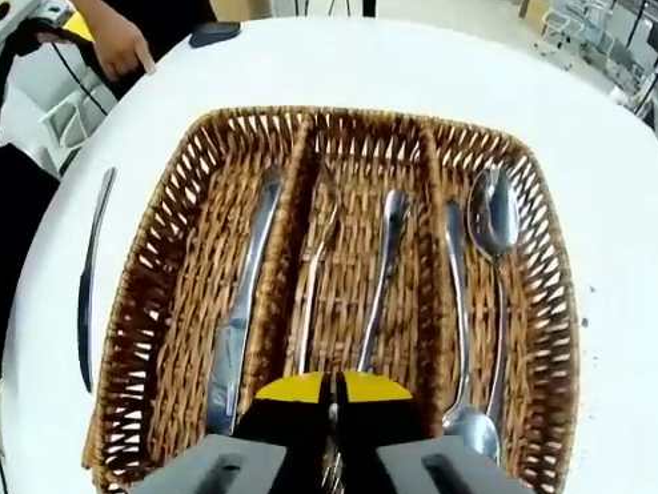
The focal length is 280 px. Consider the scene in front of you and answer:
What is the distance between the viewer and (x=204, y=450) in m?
0.05

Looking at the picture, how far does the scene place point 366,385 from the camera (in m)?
0.09

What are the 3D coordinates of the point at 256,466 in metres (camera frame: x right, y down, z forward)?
(-0.017, 0.053, 0.051)

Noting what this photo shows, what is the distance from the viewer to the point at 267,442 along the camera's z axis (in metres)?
0.06

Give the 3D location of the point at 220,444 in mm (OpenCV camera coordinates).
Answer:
(-29, 53, 57)

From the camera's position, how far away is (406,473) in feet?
0.16

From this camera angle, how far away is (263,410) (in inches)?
3.15

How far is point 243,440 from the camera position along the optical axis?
0.209ft

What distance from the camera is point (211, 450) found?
0.176 feet

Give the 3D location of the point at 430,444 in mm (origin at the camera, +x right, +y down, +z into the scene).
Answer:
(27, 52, 58)

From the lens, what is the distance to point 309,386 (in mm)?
95

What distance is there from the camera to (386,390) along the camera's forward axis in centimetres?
9.0
